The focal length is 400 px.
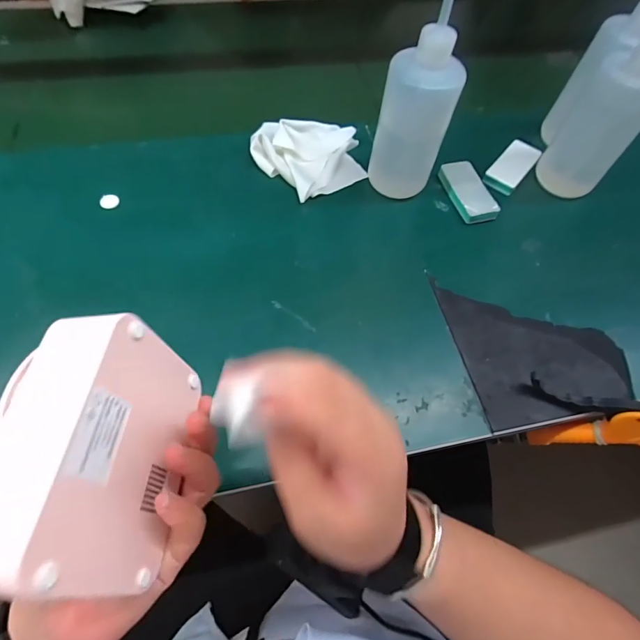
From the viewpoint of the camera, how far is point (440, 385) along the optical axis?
0.379m

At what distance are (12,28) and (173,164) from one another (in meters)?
0.482

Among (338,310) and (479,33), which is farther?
(479,33)

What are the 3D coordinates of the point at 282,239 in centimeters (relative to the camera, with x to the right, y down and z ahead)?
(-4.3, -9.2, 45.5)

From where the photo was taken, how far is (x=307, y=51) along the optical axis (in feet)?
2.633

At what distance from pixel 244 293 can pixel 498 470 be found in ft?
4.511

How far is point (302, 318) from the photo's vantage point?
405 millimetres

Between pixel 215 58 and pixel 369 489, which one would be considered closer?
pixel 369 489

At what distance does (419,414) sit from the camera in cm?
36.5

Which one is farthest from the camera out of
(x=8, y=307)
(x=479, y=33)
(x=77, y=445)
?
(x=479, y=33)

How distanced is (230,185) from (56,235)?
0.663 ft

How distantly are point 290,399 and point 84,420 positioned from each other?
94 millimetres

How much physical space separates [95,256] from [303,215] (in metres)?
0.234

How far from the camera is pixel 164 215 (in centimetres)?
46.4

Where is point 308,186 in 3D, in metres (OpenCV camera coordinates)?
(-0.014, -0.159, 0.476)

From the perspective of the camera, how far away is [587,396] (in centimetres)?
36.9

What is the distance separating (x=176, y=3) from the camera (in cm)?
69.9

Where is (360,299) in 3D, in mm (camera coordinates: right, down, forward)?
(43, -22, 417)

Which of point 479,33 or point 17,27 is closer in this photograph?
point 17,27

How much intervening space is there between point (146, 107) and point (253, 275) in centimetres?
64.7

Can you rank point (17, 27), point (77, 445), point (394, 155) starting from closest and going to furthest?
point (77, 445) → point (394, 155) → point (17, 27)

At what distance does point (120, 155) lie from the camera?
0.510 m

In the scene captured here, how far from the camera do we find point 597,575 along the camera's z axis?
1095 mm
